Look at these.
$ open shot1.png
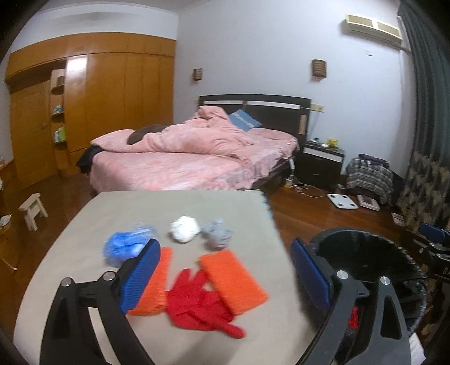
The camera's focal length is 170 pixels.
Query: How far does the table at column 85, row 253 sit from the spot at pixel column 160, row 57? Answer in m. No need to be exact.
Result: 3.8 m
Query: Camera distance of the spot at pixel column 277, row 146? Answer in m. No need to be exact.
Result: 1.6 m
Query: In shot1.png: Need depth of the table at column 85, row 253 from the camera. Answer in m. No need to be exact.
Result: 0.3 m
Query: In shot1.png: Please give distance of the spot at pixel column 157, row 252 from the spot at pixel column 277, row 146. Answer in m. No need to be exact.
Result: 1.7 m
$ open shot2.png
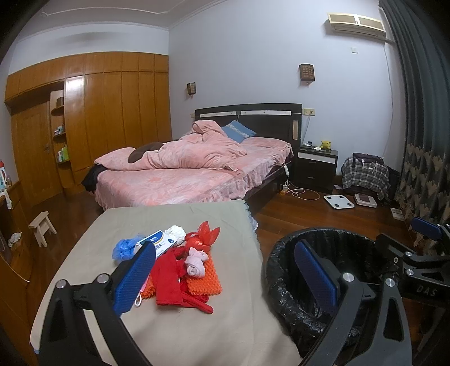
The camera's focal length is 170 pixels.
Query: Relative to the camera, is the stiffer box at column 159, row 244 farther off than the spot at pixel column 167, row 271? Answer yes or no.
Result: yes
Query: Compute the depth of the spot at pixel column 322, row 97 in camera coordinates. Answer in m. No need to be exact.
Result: 1.7 m
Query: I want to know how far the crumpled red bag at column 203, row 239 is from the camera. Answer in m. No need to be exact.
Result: 0.4 m
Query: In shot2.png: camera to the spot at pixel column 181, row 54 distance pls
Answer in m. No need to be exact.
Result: 2.7 m
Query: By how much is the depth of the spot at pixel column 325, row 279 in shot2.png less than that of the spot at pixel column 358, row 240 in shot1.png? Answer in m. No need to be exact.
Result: 0.3 m
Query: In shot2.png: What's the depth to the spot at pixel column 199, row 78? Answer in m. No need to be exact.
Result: 2.7 m
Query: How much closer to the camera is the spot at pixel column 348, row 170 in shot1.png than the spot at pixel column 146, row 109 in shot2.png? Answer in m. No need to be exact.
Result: 1.3 m
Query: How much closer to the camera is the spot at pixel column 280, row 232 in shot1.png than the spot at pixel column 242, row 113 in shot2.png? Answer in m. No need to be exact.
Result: 1.3 m
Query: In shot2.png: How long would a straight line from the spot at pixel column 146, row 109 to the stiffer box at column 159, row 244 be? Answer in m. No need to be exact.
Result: 3.5 m
